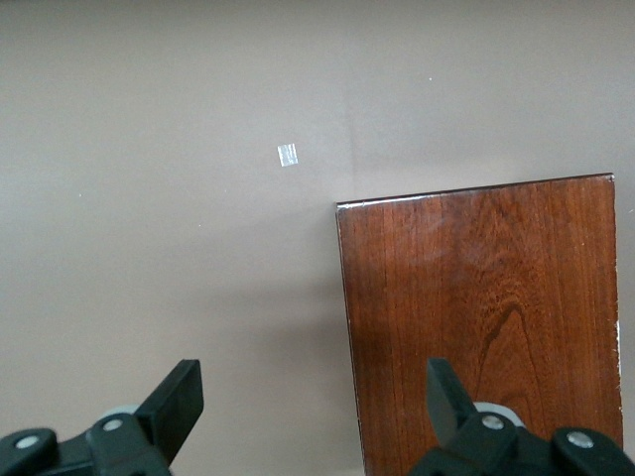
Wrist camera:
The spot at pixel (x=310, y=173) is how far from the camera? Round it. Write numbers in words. twenty-two inches
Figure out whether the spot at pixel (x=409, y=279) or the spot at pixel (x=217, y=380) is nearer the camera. the spot at pixel (x=409, y=279)
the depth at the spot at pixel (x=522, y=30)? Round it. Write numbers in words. twenty-one inches
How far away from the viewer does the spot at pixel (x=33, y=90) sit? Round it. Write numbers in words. twenty-two inches
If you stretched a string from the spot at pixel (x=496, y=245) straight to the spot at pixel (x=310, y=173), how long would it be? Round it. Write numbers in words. eleven inches
